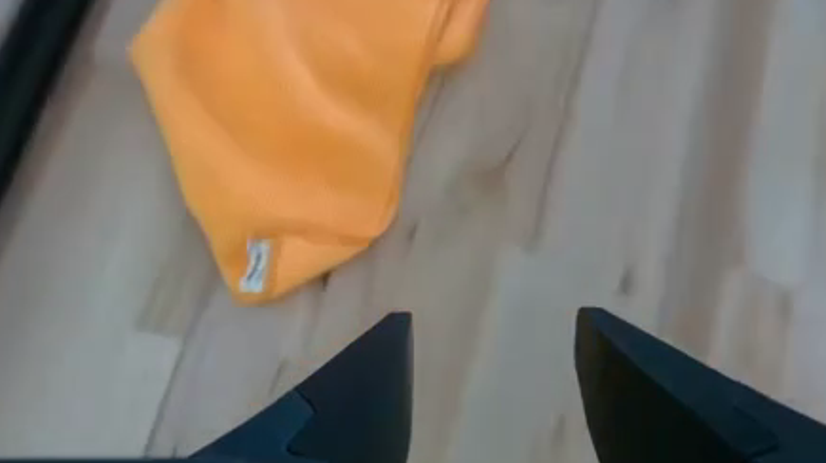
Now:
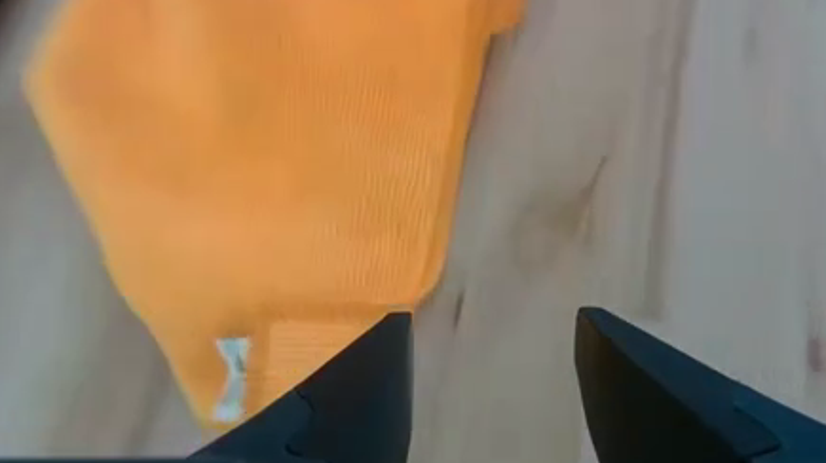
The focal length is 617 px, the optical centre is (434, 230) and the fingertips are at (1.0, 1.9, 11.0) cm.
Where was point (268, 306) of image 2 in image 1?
[281, 226]
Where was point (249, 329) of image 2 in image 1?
[269, 236]
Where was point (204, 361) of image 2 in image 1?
[236, 255]
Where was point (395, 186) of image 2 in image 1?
[368, 151]
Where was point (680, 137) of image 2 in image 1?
[568, 134]
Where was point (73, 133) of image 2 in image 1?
[162, 93]
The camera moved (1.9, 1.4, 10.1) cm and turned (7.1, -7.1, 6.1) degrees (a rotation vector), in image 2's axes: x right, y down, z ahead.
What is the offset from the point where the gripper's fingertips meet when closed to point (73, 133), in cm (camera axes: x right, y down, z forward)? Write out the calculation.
Same point in image 1: (162, 93)
Lens distortion: small
Without the rotation = (162, 93) rotated by (-7.1, 7.1, -6.1) degrees = (244, 200)
Shift in x = 244 - 73 = 171 px
Pixels from centre = 244 - 434 = -190 px
Depth = (focal length * move right - pixels from centre * move ahead) / shift = (617 * 1.9 - (-190) * 10.1) / 171 = (1172.3 - (-1919)) / 171 = 3091.3 / 171 = 18.1 cm
Right of the camera = (x - centre x) * depth / focal length = (73 - 434) * 18.1 / 617 = -10.6 cm
Down from the camera = (y - centre y) * depth / focal length = (133 - 230) * 18.1 / 617 = -2.8 cm
Offset = (right, down, depth) - fingertips = (-10.6, -2.8, 18.1) - (1.0, 1.9, 11.0) = (-11.6, -4.7, 7.1) cm
Between the fingers? no
